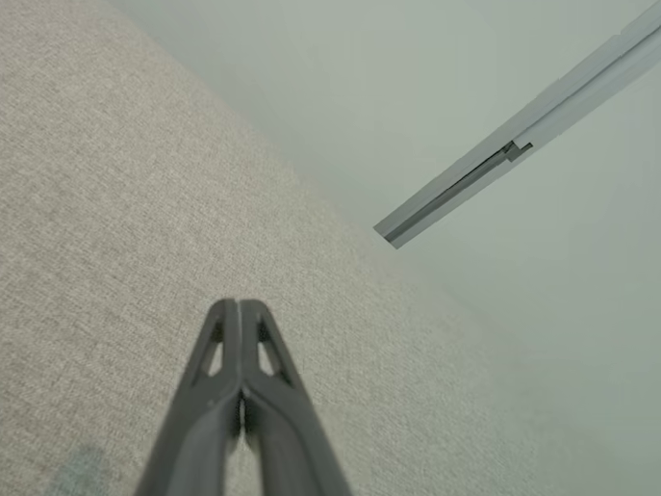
Now determine: point 181,421 or point 234,64, which is farther from the camera?
=> point 234,64
Is point 609,334 or is point 89,227 the farther one from the camera?
=> point 609,334
For this image, determine the depth of point 425,434.
=> approximately 0.272 m
